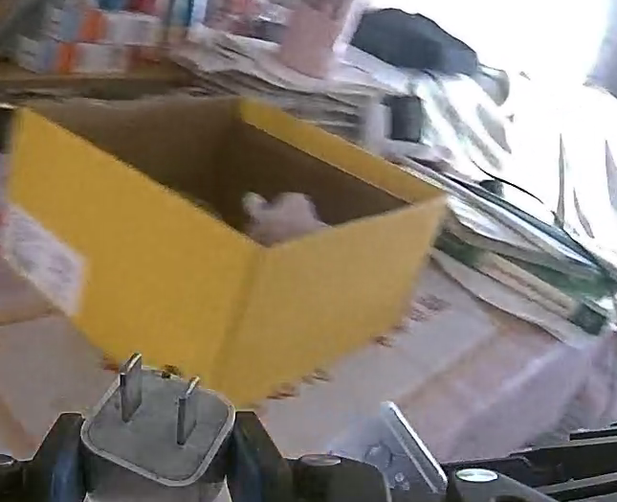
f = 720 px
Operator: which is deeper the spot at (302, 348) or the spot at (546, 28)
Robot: spot at (546, 28)
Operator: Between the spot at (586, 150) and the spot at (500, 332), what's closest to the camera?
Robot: spot at (500, 332)
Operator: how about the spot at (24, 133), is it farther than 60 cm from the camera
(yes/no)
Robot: no
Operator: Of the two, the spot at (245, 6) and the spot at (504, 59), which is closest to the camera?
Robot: spot at (245, 6)
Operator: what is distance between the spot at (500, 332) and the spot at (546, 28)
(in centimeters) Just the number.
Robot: 233.4
